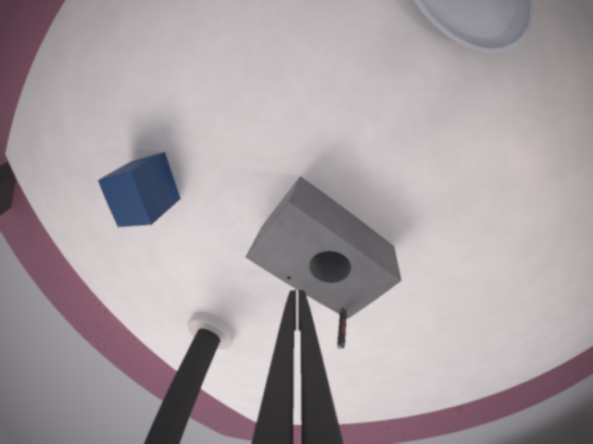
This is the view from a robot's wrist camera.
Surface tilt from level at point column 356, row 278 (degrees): 0
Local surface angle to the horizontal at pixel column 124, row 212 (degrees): 0
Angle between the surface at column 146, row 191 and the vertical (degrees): 0
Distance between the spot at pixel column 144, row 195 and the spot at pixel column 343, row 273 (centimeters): 21.5
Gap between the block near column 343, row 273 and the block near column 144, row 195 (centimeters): 10.6
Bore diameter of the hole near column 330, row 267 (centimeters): 3.9
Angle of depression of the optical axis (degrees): 58
